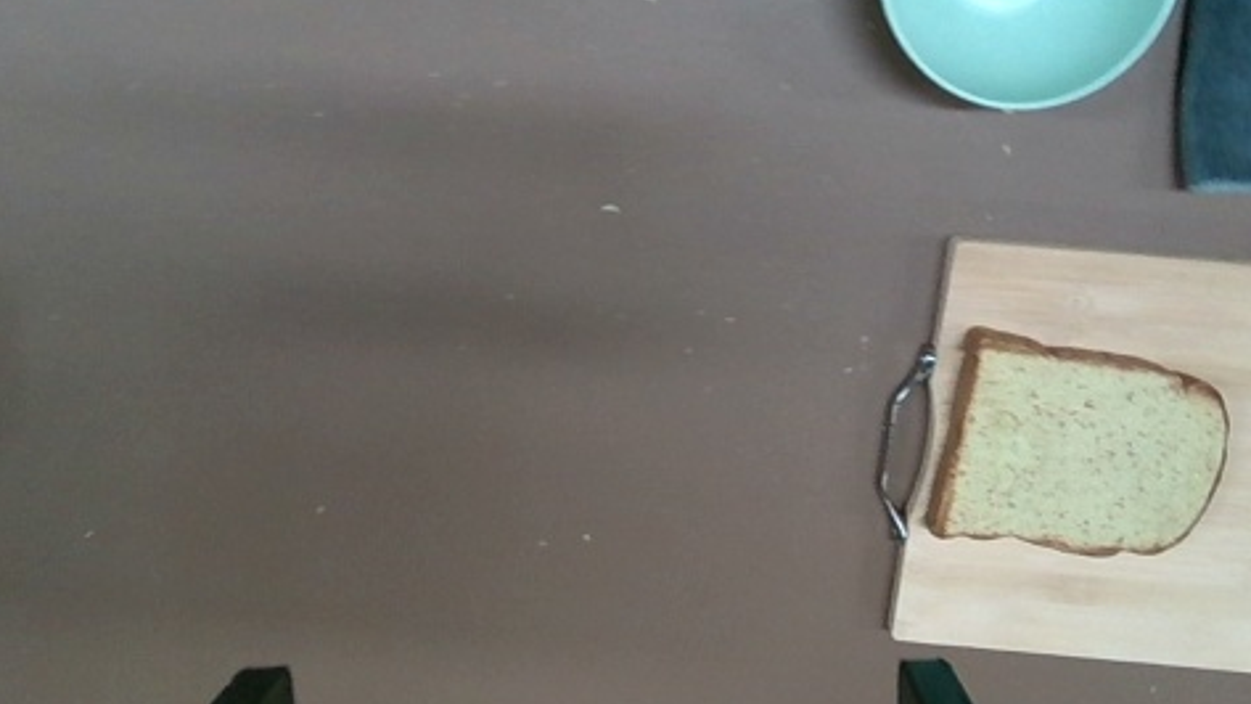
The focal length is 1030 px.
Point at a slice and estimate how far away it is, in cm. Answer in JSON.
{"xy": [1080, 448], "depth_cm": 53.8}
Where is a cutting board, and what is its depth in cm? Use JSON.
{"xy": [1228, 599], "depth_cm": 57.5}
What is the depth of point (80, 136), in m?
0.542
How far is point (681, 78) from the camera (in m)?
0.519
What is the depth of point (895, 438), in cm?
56.5
